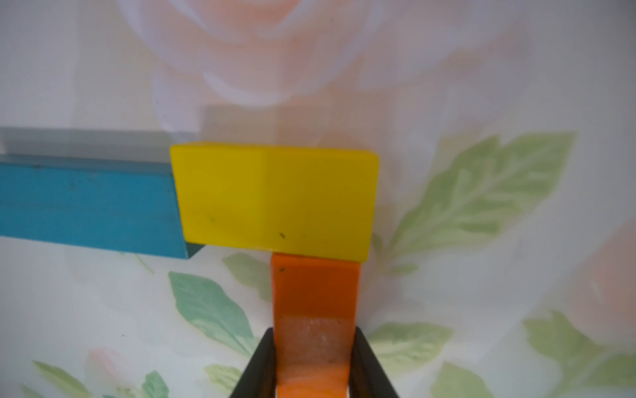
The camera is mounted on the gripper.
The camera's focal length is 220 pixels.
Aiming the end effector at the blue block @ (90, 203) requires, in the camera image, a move up.
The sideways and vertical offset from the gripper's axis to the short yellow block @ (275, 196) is 11 mm to the left and 61 mm up.
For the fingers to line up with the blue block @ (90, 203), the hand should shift 77 mm to the left.
